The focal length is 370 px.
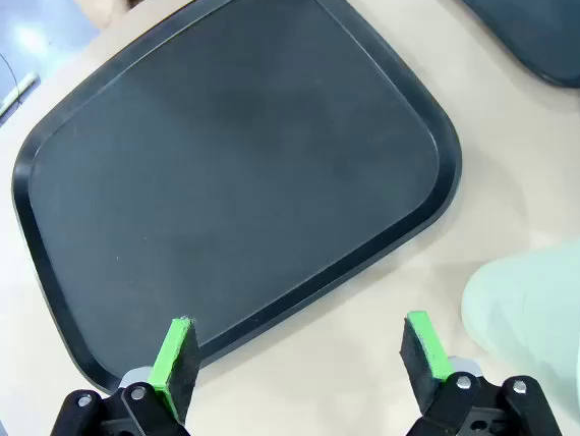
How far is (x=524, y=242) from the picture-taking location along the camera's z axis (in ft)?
0.763

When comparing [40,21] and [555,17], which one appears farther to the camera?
[40,21]

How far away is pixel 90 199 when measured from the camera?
281mm

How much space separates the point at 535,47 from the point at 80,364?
18.54 inches

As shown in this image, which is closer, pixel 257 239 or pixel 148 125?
pixel 257 239

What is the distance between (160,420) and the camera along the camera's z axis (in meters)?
0.080

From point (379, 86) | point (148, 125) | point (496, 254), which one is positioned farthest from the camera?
point (148, 125)

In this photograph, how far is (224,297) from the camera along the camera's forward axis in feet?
0.833

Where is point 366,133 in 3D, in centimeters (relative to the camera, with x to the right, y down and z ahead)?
(5.5, -6.1, 25.7)

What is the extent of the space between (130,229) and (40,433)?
0.798 feet

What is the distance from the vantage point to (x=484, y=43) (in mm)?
258

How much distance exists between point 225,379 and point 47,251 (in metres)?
0.195

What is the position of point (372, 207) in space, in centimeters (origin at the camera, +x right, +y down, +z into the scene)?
(5.7, -0.7, 24.9)

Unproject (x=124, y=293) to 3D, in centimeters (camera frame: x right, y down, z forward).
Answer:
(-13.0, 5.9, 26.5)

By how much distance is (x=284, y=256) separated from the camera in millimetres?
253

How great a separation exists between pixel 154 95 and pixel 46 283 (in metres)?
0.187

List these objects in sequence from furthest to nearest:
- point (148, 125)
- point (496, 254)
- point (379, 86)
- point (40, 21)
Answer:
1. point (40, 21)
2. point (148, 125)
3. point (379, 86)
4. point (496, 254)

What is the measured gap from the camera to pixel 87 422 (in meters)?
0.076

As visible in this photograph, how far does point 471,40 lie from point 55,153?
385 millimetres

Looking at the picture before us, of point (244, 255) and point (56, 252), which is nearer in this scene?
point (244, 255)

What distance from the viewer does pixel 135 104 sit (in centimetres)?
28.7

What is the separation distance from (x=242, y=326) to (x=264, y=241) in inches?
2.40

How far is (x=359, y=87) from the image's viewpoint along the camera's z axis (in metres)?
0.263
